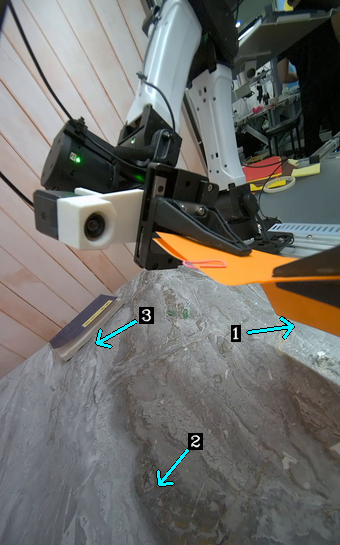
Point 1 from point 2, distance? 0.251 m
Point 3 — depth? 0.443 m
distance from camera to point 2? 0.214 m
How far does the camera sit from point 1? 0.282 m
